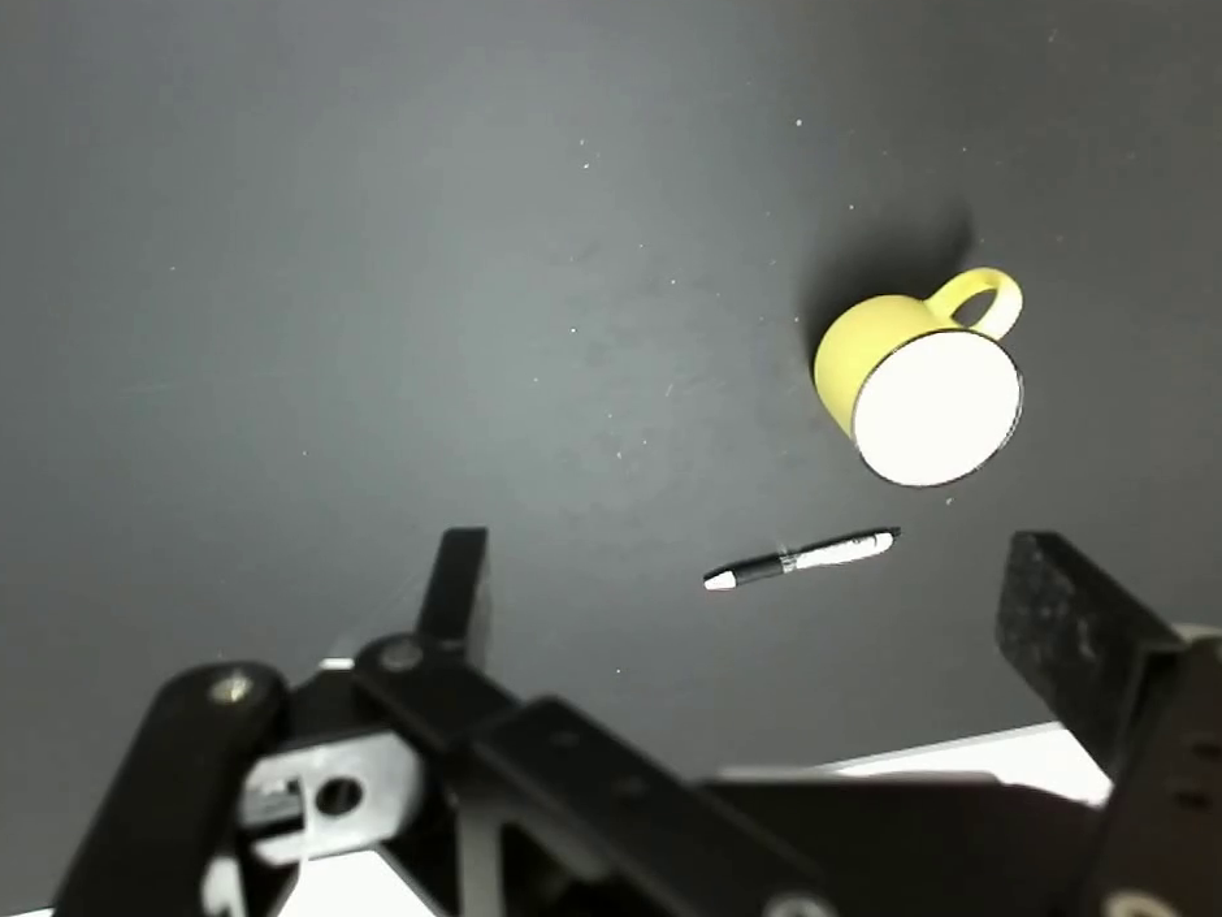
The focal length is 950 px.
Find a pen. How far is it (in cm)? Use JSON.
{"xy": [802, 558], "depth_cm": 66.3}
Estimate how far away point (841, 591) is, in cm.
68.2
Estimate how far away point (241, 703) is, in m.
0.104
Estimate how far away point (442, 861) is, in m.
0.108
